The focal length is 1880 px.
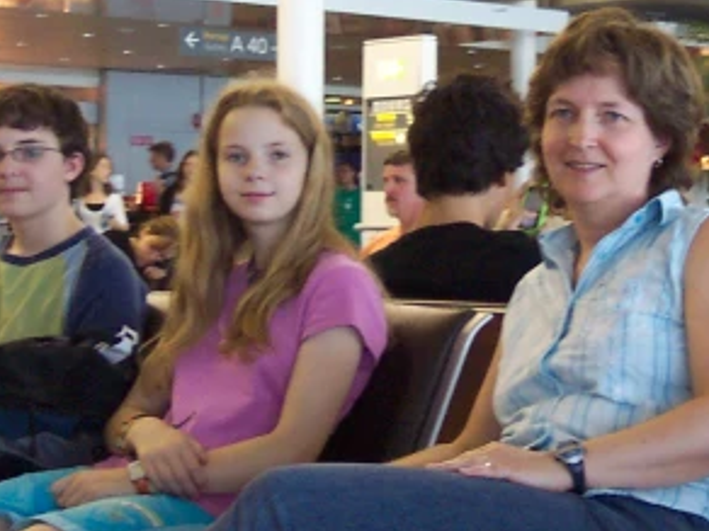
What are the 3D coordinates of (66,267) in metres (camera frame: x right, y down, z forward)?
(-0.54, 0.00, 3.60)

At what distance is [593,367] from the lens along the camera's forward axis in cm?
250

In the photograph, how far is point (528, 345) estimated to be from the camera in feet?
8.70

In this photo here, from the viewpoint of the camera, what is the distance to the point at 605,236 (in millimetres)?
2596

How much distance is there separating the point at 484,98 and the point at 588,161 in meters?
1.62

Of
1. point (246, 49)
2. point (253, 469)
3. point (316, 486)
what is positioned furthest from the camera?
point (246, 49)

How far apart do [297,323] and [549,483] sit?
0.79 metres

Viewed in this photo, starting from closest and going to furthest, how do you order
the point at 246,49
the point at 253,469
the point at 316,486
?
1. the point at 316,486
2. the point at 253,469
3. the point at 246,49

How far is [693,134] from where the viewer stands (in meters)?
2.62

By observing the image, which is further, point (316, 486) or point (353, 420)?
point (353, 420)

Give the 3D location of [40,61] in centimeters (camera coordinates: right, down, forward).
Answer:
(-357, -233, 2167)

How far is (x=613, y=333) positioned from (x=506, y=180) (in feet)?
5.77

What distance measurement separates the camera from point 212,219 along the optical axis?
10.6 feet

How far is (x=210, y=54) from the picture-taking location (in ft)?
62.9

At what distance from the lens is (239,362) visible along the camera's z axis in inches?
121

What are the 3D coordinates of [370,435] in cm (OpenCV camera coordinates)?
(3, 28, 311)

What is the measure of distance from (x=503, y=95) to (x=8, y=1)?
40.0ft

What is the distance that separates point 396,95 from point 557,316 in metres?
10.4

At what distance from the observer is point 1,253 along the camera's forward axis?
149 inches

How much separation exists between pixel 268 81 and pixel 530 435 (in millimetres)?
967

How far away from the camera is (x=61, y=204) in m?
3.68

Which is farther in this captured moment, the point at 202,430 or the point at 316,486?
the point at 202,430

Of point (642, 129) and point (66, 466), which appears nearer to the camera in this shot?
point (642, 129)
